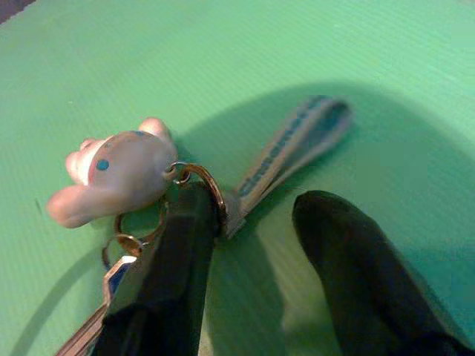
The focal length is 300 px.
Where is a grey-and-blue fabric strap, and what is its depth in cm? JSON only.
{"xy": [294, 144], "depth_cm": 10.5}
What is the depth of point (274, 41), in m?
0.148
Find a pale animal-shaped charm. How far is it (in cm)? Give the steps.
Location: (112, 174)
Edges: (53, 195), (176, 152)
Span in pixels = √((176 - 53)² + (195 - 152)²) = 130 px
Physical span ≈ 4.3 cm
Depth = focal length · physical span / span in pixels = 300 · 4.3 / 130 = 9.9 cm
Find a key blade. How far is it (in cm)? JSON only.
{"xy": [90, 330], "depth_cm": 10.1}
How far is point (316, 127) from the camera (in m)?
0.107
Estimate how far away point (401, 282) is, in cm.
6.1
